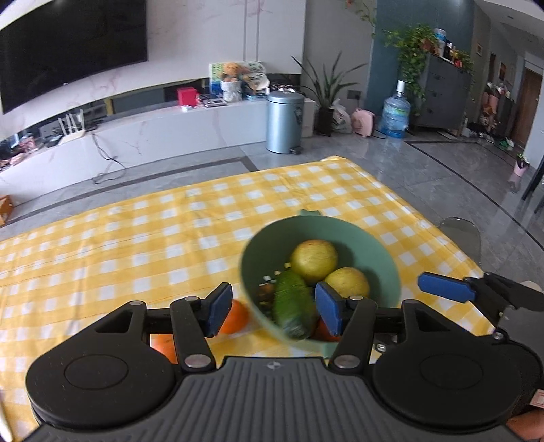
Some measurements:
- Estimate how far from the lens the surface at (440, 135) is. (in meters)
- Roughly 2.616 meters from the viewpoint.
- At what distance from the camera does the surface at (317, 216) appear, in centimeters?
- Maybe 36.8 centimeters.
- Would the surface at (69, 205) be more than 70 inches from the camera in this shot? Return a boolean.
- False
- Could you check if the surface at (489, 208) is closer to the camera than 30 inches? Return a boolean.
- False
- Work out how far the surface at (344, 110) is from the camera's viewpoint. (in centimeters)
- It's 203.7 centimeters away.
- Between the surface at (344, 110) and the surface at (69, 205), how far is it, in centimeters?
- That's roughly 226.4 centimeters.
